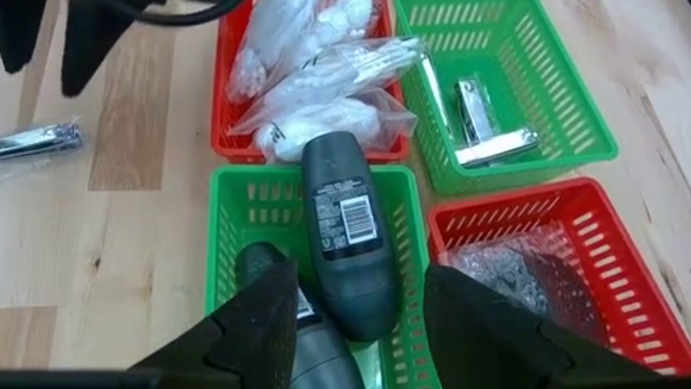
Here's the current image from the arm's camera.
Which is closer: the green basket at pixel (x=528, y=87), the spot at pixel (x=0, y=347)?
The spot at pixel (x=0, y=347)
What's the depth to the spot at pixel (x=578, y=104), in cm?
31.5 centimetres
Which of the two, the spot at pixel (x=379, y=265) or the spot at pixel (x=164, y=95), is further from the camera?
The spot at pixel (x=164, y=95)
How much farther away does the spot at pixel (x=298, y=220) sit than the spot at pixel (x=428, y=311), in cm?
17.9 centimetres
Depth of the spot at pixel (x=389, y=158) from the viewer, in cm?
26.4 centimetres
